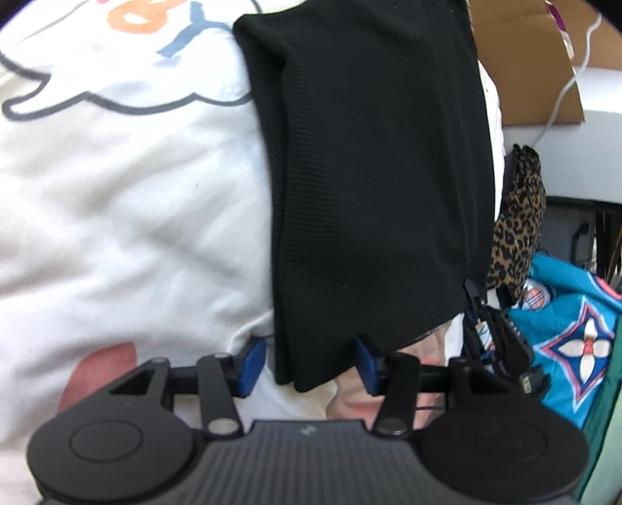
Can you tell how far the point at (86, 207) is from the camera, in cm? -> 8.1
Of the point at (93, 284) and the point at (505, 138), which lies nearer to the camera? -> point at (93, 284)
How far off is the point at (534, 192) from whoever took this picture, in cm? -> 37.4
